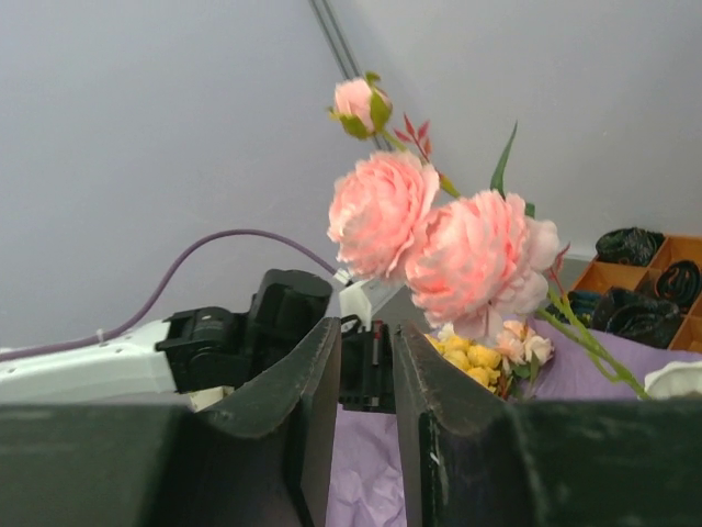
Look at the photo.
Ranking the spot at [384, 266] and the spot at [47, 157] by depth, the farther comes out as the spot at [47, 157].
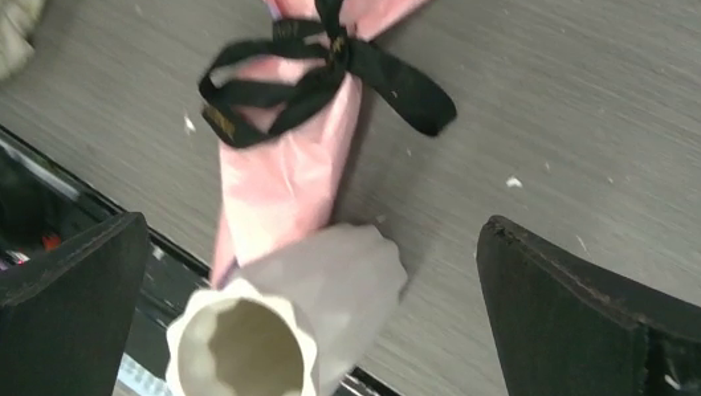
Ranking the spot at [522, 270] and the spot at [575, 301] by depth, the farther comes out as the spot at [522, 270].
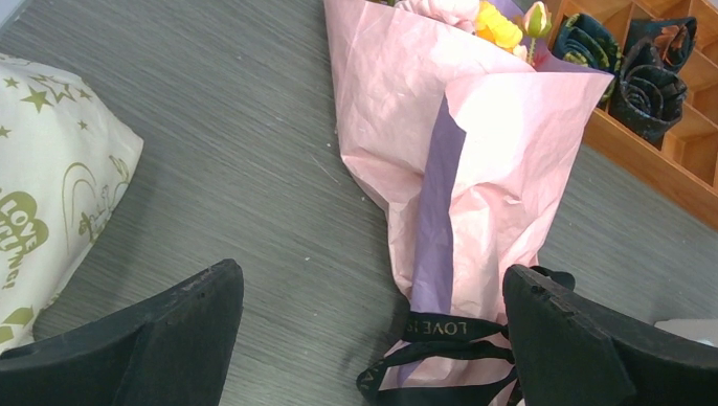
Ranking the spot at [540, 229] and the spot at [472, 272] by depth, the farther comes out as the spot at [540, 229].
